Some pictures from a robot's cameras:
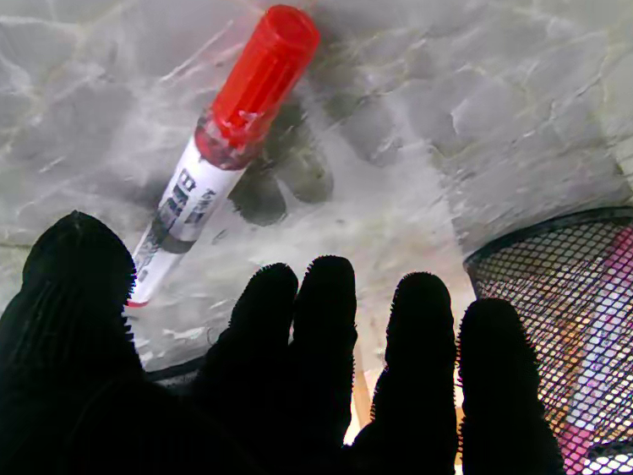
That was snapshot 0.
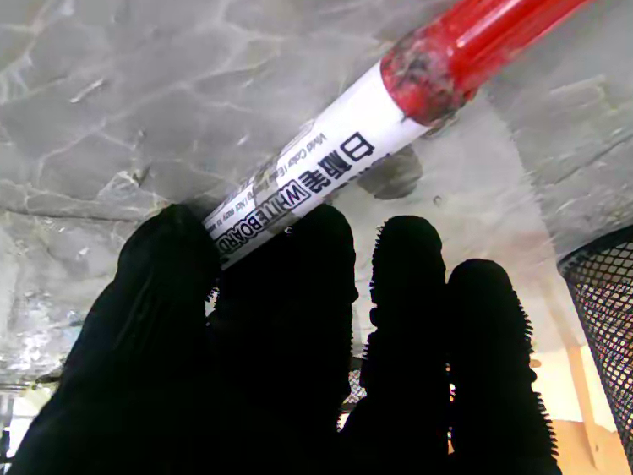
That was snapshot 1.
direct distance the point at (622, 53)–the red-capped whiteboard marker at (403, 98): 0.045 m
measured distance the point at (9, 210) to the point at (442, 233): 0.126 m
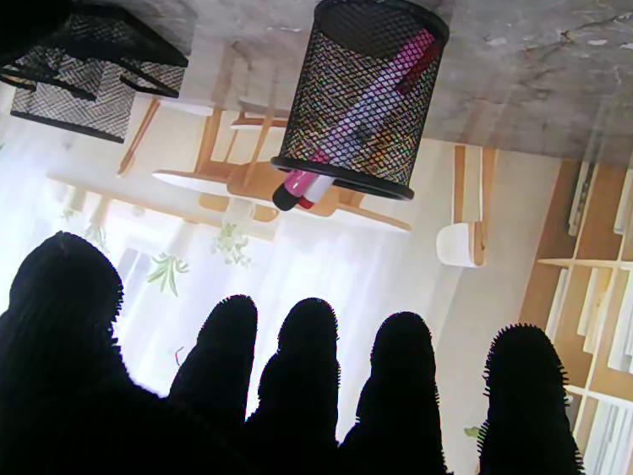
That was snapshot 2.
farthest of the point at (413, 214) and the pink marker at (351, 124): the point at (413, 214)
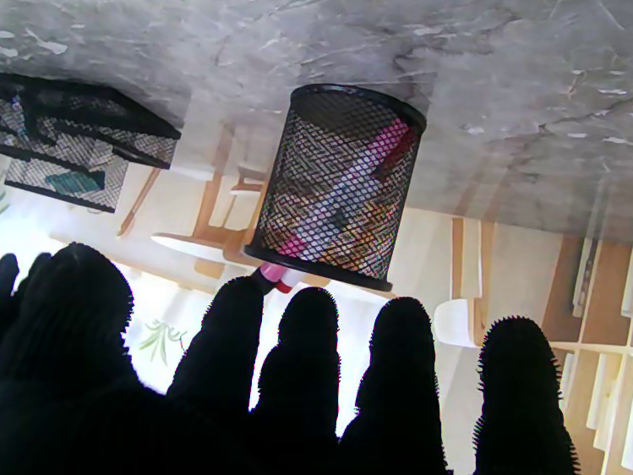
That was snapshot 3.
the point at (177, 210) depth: 0.718 m
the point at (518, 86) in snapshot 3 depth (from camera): 0.198 m
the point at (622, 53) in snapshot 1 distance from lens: 0.085 m
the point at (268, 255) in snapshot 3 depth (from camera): 0.247 m
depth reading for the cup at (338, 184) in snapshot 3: 0.255 m
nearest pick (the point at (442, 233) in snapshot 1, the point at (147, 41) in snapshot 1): the point at (147, 41) in snapshot 1
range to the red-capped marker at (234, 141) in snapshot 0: 0.089 m
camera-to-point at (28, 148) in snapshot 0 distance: 0.099 m
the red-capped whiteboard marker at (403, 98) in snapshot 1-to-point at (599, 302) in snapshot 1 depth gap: 0.114 m
